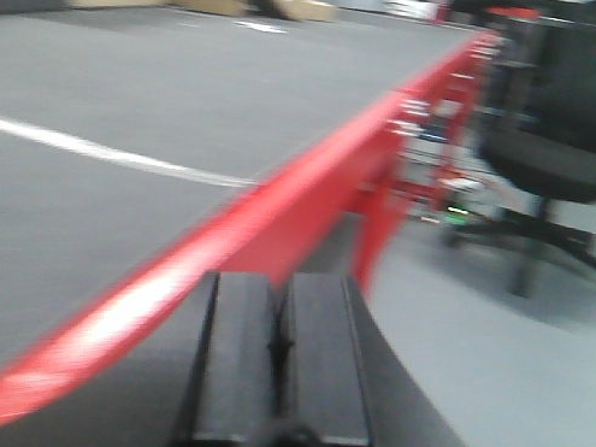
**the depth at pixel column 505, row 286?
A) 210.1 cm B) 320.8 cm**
A) 210.1 cm

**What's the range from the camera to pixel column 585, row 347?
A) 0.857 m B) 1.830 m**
B) 1.830 m

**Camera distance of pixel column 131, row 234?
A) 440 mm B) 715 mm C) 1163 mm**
A) 440 mm

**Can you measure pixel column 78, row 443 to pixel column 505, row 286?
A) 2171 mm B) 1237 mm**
A) 2171 mm

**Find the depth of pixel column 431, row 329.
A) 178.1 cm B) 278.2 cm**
A) 178.1 cm

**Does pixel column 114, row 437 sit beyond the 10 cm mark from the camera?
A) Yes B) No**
B) No

